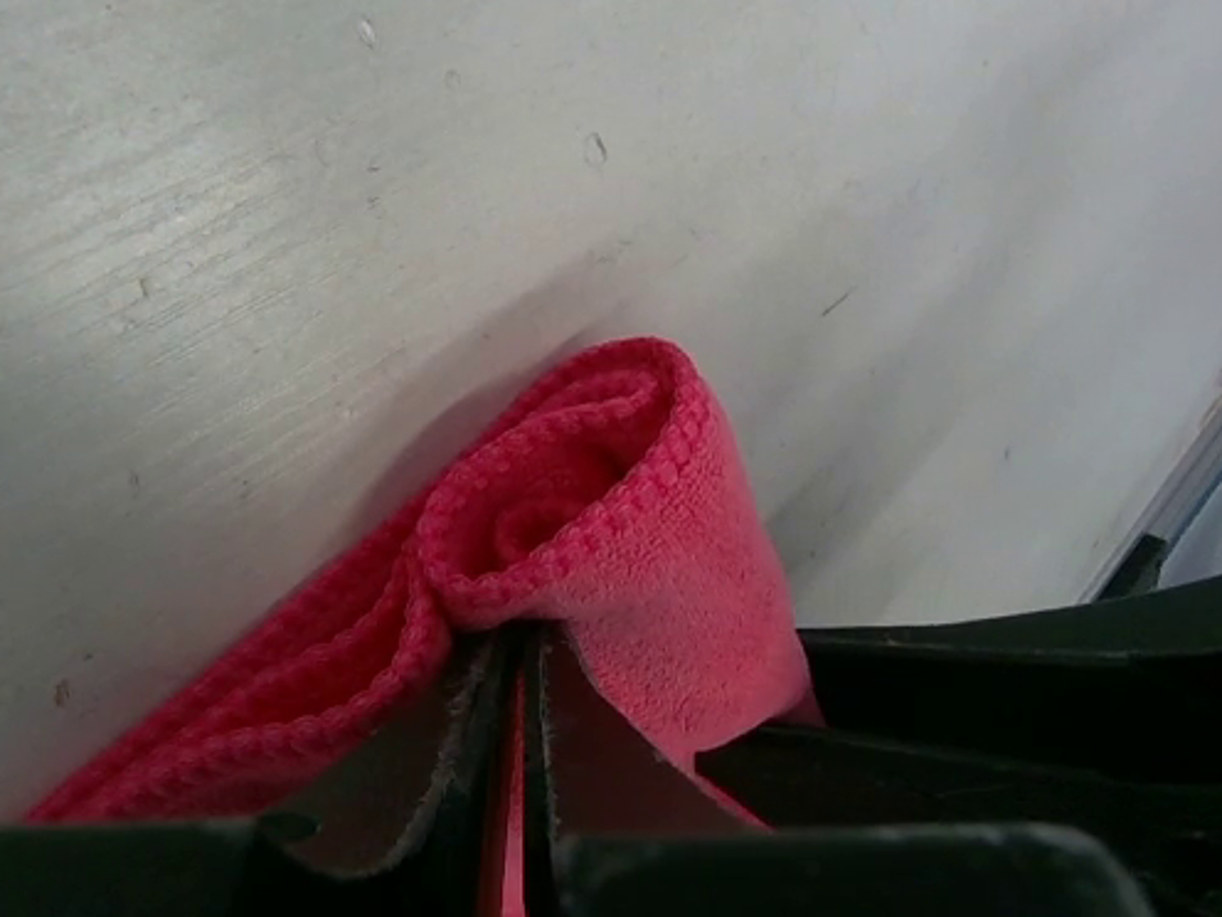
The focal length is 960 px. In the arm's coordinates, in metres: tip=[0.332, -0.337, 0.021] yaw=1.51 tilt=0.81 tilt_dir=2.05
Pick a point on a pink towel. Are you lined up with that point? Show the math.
Pink towel: pixel (599, 513)
Where the gripper would land if lowered vertically: (477, 586)
Error right in the image: about -0.002 m
Error up in the image: about 0.027 m
Image right, in the arm's axes = (cos(yaw), sin(yaw)) = (cos(1.51), sin(1.51)) = (0.061, 0.998)
Image up, in the arm's axes = (-sin(yaw), cos(yaw)) = (-0.998, 0.061)
Move = error right * image right + error up * image up = -0.002 * (0.061, 0.998) + 0.027 * (-0.998, 0.061) = (-0.027, 0.000) m
Target = tip + move = (0.332, -0.337) + (-0.027, 0.000) = (0.305, -0.337) m
Distance to move = sqrt((-0.027)^2 + 0.000^2) = 0.027 m
Lined up (within 0.02 m)? 0.027 >= 0.02, so no
